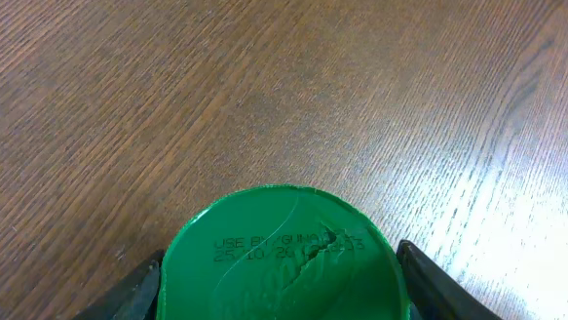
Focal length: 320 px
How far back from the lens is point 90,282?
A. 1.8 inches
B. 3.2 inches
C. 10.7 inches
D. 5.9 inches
D. 5.9 inches
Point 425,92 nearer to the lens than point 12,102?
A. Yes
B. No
B. No
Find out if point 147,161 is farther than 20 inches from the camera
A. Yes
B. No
B. No
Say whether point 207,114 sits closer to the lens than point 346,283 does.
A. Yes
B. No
B. No
